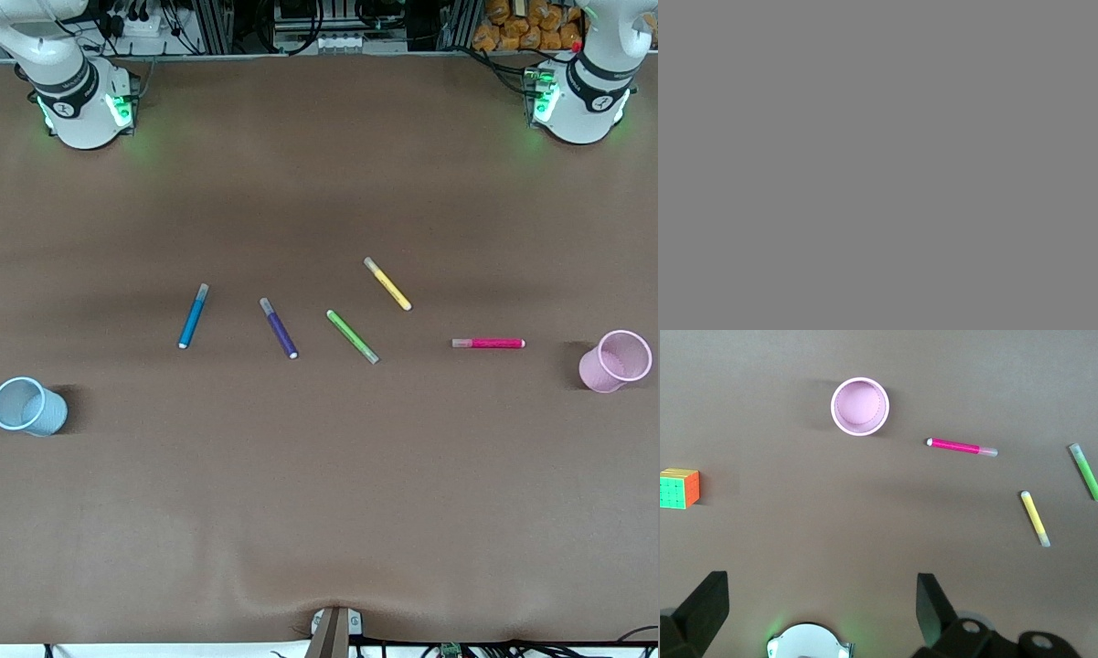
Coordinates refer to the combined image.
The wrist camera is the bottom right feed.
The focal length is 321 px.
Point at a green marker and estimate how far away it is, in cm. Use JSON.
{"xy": [1086, 471], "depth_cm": 60.7}
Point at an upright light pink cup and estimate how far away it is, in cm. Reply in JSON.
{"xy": [836, 407], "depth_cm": 53.4}
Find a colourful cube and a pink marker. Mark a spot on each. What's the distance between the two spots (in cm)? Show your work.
Colourful cube: at (676, 487), depth ≈ 58.5 cm
Pink marker: at (962, 446), depth ≈ 60.4 cm
Gap in the image plane ≈ 53.7 cm
Depth gap = 60.4 - 58.5 = 1.9 cm
Straight-line distance = sqrt(gap in the image plane^2 + depth gap^2) = sqrt(53.7^2 + 1.9^2) = 53.7 cm
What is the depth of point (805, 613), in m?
0.722
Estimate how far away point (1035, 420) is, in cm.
59.3
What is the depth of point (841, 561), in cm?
68.3
